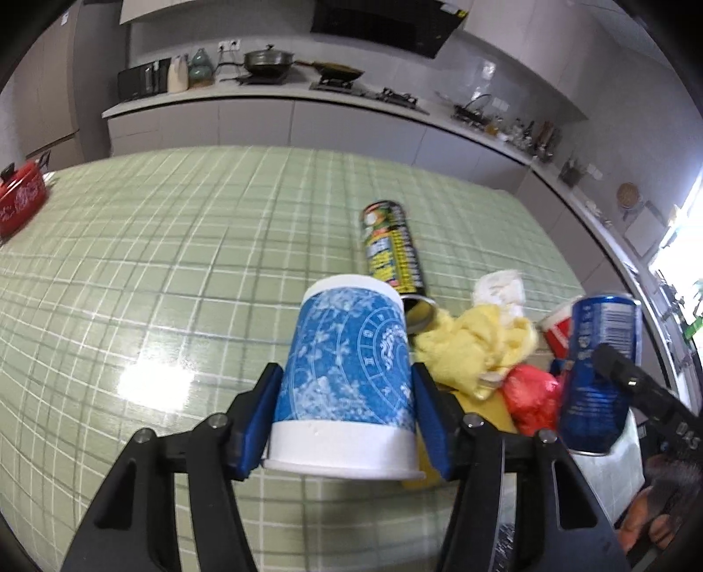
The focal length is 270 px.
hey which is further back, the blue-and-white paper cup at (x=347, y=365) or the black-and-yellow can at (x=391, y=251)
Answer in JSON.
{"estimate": "black-and-yellow can"}

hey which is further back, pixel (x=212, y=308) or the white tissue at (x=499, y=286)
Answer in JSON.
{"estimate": "white tissue at (x=499, y=286)"}

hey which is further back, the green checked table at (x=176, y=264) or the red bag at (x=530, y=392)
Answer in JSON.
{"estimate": "green checked table"}

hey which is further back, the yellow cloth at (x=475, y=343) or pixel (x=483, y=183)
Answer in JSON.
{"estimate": "pixel (x=483, y=183)"}

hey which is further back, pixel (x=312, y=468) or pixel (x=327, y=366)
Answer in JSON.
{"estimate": "pixel (x=327, y=366)"}

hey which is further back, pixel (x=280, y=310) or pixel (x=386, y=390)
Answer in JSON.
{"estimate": "pixel (x=280, y=310)"}

